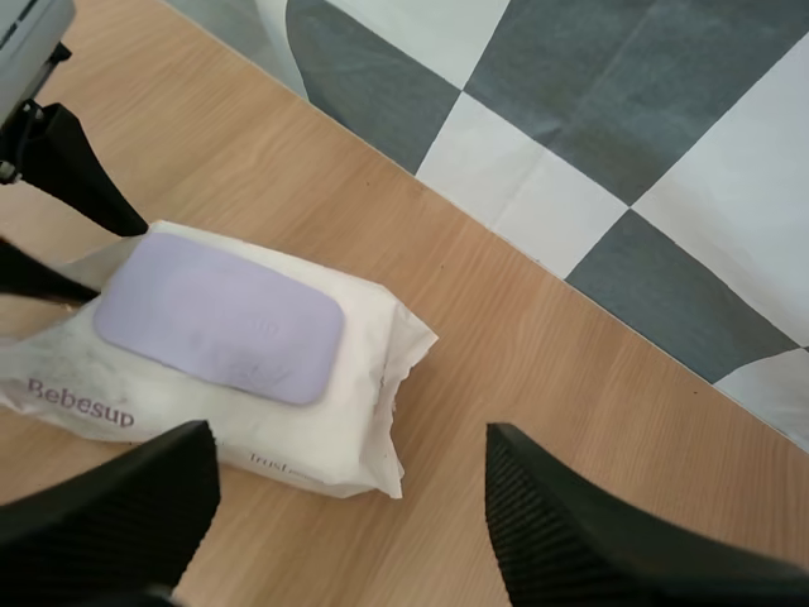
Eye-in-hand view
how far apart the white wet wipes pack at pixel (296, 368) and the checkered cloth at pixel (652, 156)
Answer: 27.5 centimetres
